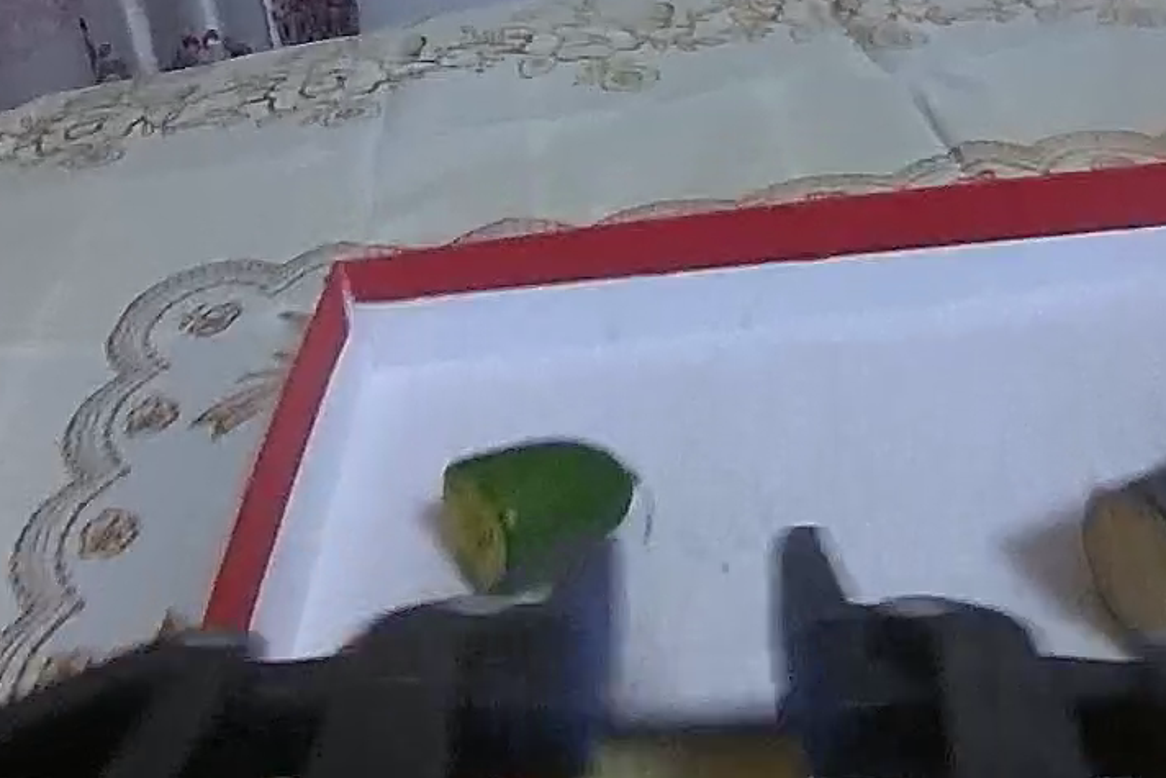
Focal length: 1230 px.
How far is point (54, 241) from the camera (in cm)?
42.4
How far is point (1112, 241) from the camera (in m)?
0.33
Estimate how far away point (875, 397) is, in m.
0.30
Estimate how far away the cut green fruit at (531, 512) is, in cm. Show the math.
True size ≈ 4.2 cm
Edge pixels: (443, 531), (634, 491)
Size in pixels = √((634 - 443)² + (531 - 491)²) = 195 px
Depth = focal length × true size / size in pixels = 1230 × 4.2 / 195 = 26.5 cm
